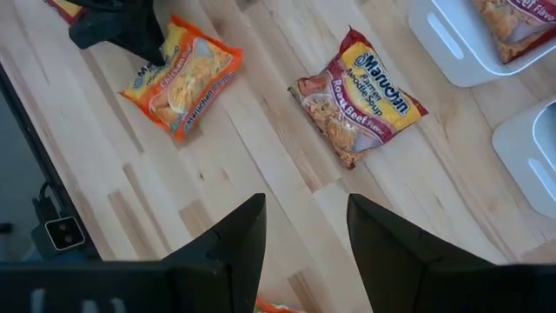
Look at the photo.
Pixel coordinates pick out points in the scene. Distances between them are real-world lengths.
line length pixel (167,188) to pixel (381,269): 0.368 meters.
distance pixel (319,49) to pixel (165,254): 0.351 meters.
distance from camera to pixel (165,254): 0.387 meters.
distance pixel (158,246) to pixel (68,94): 0.270 meters.
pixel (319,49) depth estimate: 0.368 meters.
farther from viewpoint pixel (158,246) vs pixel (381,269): Pixel (158,246).
